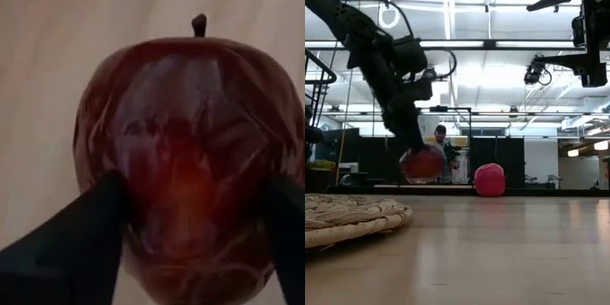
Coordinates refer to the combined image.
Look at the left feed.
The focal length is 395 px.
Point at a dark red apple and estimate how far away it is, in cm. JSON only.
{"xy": [191, 136], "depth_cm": 9.7}
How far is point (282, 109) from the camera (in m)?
0.112
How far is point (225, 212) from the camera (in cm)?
9.7
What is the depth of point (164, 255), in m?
0.097
